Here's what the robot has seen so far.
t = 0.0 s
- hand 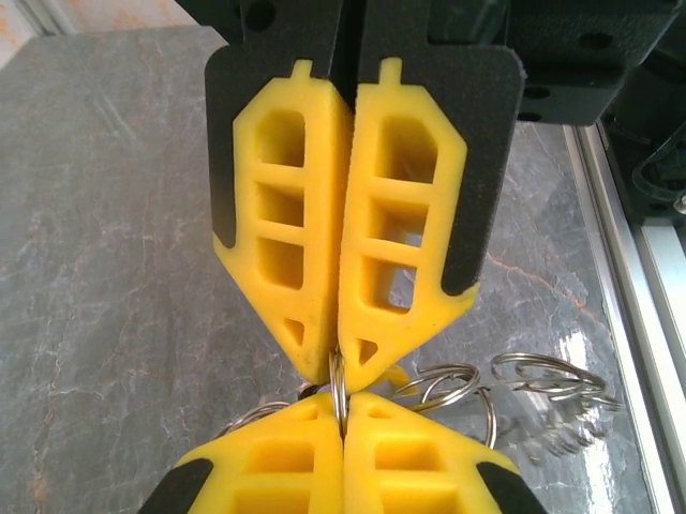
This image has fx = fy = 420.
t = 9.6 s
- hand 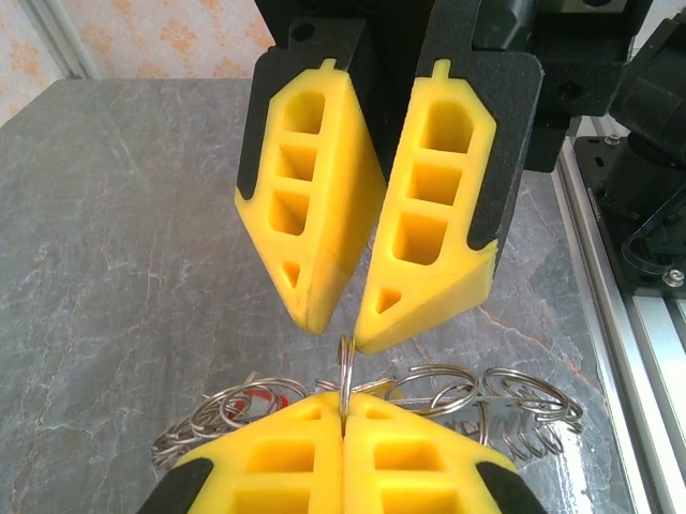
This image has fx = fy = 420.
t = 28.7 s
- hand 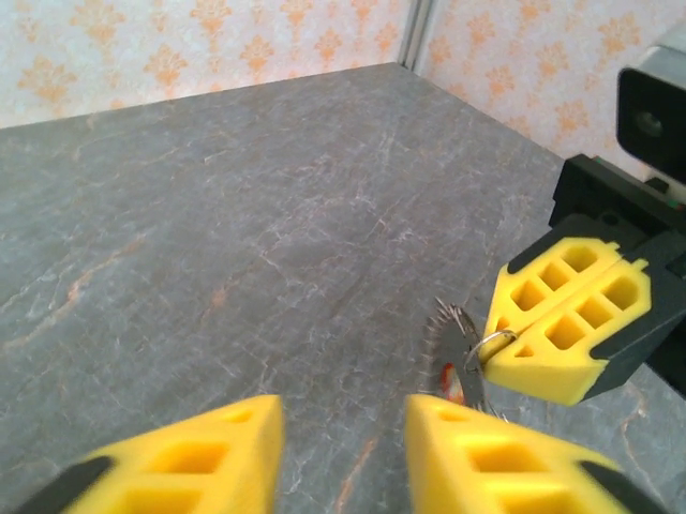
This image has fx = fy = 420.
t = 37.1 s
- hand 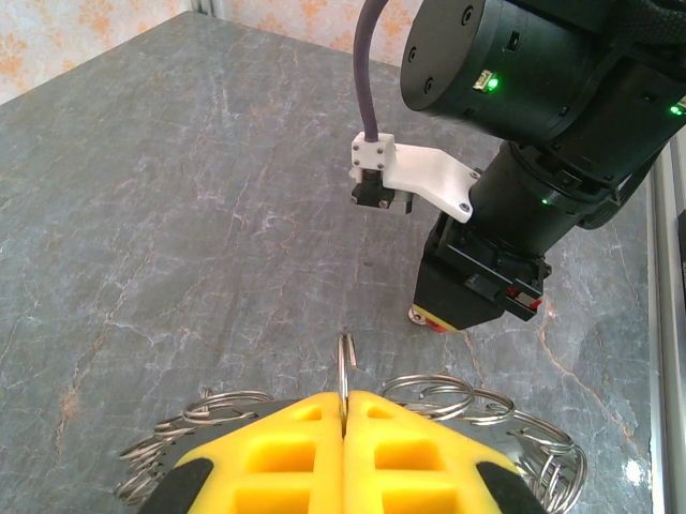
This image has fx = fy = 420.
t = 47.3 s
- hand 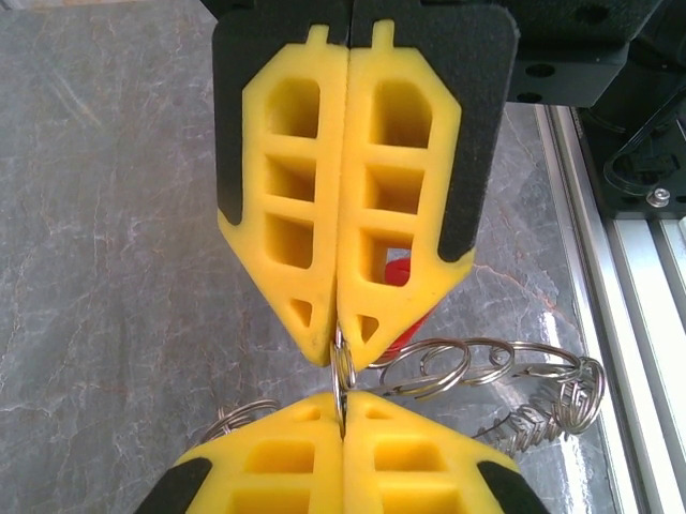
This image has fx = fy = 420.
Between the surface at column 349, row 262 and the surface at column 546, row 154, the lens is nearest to the surface at column 349, row 262.
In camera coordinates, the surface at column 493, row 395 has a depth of 250 mm.
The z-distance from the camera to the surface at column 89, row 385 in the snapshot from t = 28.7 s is 287 mm.
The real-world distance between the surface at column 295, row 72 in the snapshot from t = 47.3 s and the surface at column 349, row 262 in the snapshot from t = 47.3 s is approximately 35 mm.
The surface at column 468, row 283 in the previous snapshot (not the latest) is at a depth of 231 mm.
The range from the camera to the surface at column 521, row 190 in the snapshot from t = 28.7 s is 555 mm.
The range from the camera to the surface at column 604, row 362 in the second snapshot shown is 291 mm.
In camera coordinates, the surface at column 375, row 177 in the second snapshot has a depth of 132 mm.
